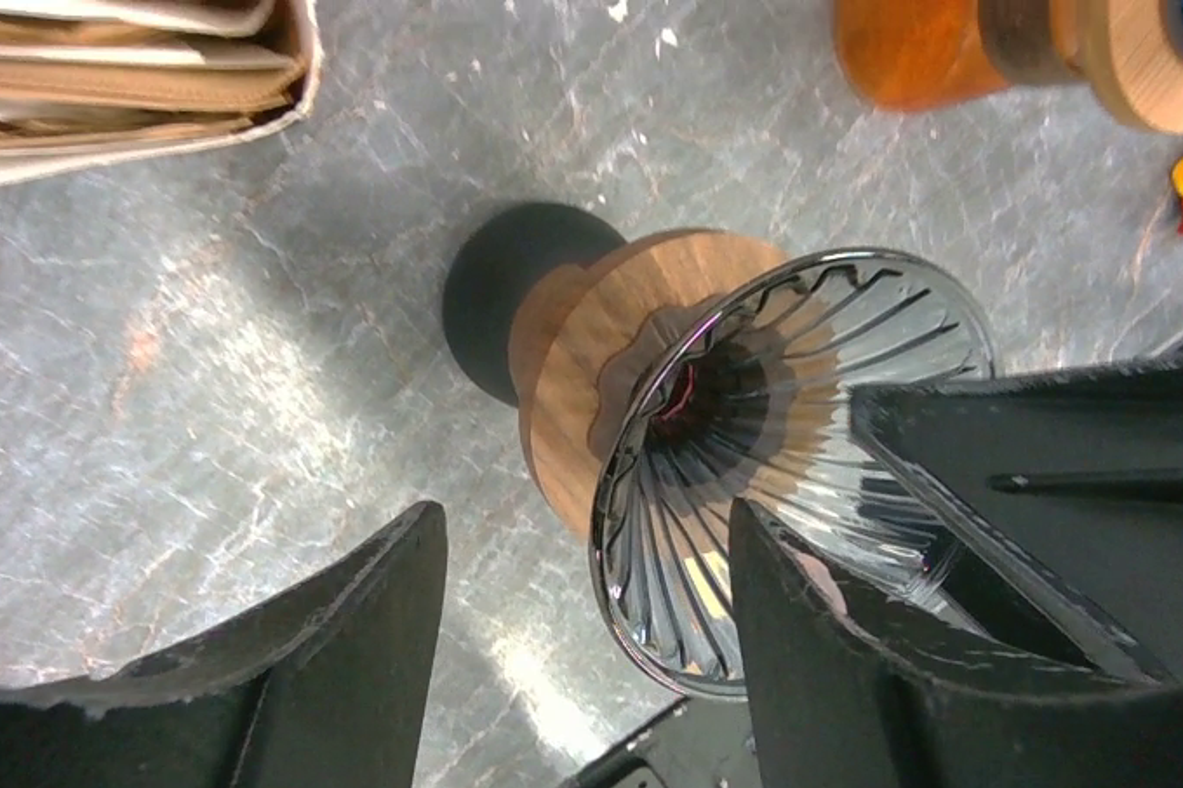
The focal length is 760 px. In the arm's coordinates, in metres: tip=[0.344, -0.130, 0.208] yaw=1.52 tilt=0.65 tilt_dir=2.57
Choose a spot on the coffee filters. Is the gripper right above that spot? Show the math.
Coffee filters: at (20, 79)
Going straight down, the gripper lands at: (584, 513)
Offset right in the picture ≈ -0.096 m
Offset up in the picture ≈ 0.083 m
Picture right, in the arm's axes = (cos(yaw), sin(yaw)) = (cos(1.52), sin(1.52)) = (0.051, 0.999)
Picture up, in the arm's axes = (-sin(yaw), cos(yaw)) = (-0.999, 0.051)
Move = offset right · picture right + offset up · picture up = -0.096 · (0.051, 0.999) + 0.083 · (-0.999, 0.051) = (-0.088, -0.092) m
New position = tip + move = (0.344, -0.130) + (-0.088, -0.092) = (0.256, -0.222) m
Length of the move = √((-0.088)² + (-0.092)²) = 0.127 m
Lined up (within 0.02 m)? 0.127 ≥ 0.02, so no
